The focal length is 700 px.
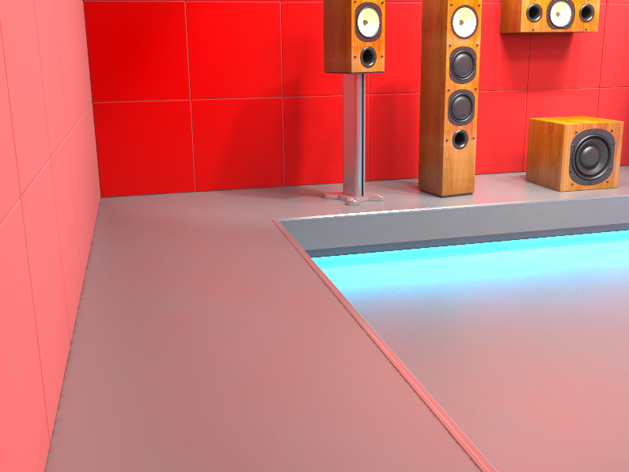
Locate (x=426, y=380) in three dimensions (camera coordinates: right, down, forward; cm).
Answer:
(35, 45, 219)

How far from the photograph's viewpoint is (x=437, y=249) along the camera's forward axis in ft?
11.8

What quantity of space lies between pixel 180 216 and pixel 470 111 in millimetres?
1547

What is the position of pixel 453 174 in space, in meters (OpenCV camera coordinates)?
(0.72, -0.32, 3.60)

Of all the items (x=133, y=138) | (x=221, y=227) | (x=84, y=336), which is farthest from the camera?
(x=133, y=138)

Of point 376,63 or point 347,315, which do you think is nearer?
point 347,315

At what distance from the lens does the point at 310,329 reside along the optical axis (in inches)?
76.7

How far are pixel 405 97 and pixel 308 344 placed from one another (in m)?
2.49

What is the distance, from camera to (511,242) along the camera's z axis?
369cm

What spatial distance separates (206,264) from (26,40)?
3.99 ft

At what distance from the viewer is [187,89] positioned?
3.71m

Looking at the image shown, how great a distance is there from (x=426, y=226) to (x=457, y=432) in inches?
80.0

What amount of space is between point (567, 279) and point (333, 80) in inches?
65.7

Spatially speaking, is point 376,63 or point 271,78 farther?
point 271,78

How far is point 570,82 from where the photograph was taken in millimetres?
4255

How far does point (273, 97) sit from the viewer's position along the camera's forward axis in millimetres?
3835

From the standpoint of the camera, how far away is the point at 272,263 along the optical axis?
2556 millimetres

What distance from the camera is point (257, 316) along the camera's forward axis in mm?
2052

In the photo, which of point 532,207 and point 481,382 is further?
point 532,207

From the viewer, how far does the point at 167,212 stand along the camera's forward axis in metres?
3.38

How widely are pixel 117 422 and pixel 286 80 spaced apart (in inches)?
105

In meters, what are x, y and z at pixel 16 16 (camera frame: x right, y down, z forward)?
(-0.58, -0.43, 1.37)

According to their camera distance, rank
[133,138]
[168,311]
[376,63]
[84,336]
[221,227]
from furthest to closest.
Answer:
[133,138] > [376,63] > [221,227] > [168,311] > [84,336]
